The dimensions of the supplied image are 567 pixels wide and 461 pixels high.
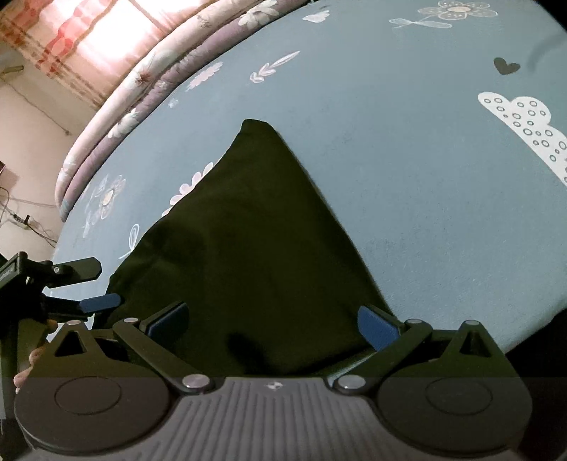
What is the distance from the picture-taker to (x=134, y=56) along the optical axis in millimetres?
1690

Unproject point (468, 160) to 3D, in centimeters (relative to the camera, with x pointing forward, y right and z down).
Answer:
(16.2, 15.4, -6.7)

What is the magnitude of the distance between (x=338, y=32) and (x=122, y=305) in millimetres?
593

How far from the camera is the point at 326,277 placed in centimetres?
17.2

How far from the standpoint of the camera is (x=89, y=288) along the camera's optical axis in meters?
0.434

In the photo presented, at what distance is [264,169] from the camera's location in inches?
10.31

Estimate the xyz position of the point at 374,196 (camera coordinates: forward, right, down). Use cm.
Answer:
(19.7, 7.8, -3.8)

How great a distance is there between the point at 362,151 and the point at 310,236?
0.101 m

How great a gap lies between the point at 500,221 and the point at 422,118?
0.414 ft

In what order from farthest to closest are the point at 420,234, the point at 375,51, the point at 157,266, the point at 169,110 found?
1. the point at 169,110
2. the point at 375,51
3. the point at 157,266
4. the point at 420,234

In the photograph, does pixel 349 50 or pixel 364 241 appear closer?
pixel 364 241

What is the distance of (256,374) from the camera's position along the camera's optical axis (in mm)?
161

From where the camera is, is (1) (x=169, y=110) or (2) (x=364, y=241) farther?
(1) (x=169, y=110)

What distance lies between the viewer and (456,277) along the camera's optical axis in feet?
0.452

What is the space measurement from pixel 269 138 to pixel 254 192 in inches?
3.15

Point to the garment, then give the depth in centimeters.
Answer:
(248, 248), 20.8 centimeters

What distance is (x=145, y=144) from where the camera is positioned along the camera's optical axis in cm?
66.5

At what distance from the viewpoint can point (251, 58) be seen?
549 mm
